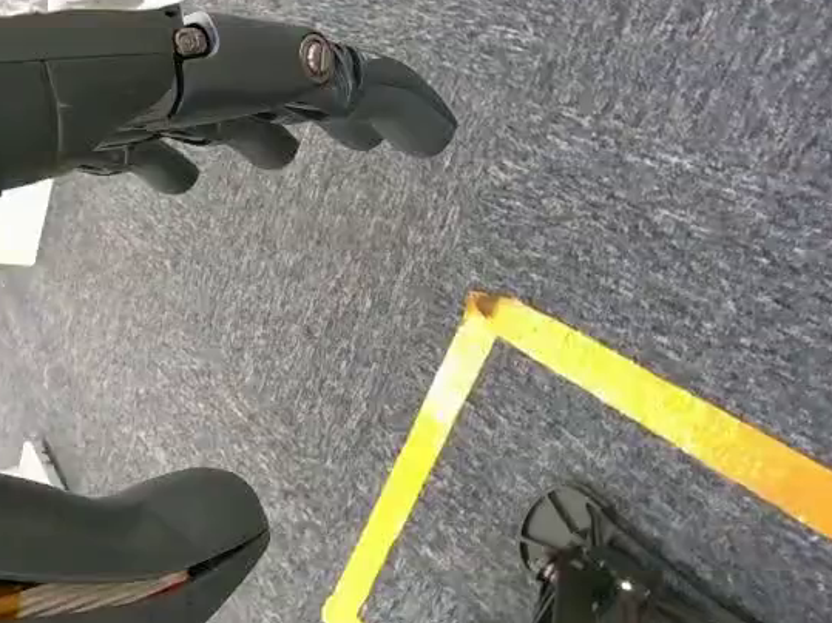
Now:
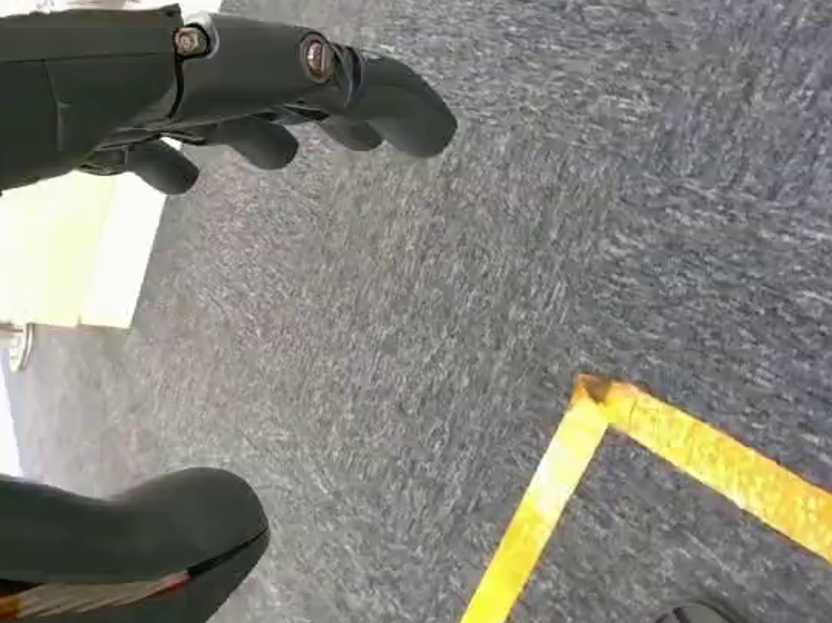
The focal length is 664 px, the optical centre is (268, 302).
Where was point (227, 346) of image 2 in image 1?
[137, 278]
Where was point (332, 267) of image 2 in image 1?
[239, 197]
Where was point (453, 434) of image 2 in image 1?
[357, 353]
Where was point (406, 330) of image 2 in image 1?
[312, 257]
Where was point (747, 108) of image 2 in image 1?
[618, 41]
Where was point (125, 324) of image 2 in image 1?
[29, 261]
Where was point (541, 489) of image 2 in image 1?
[437, 398]
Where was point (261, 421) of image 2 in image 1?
[174, 351]
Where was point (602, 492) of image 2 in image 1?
[490, 398]
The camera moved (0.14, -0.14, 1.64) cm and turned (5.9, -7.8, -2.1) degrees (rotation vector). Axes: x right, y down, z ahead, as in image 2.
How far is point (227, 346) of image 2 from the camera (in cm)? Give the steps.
Match in image 1: (137, 278)
Lens distortion: small
Corrected for the turn = (137, 278) rotated by (-5.9, 7.8, 2.1) degrees = (229, 343)
Shift in y = 343 − 346 = -3 px, too small to triangulate
Depth by eye ≈ 126.8 cm
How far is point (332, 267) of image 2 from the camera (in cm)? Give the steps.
Match in image 1: (239, 197)
Lens distortion: small
Corrected for the turn = (239, 197) rotated by (-5.9, 7.8, 2.1) degrees = (332, 267)
Shift in x = 332 − 332 = 0 px, too small to triangulate
Depth by eye ≈ 100.4 cm
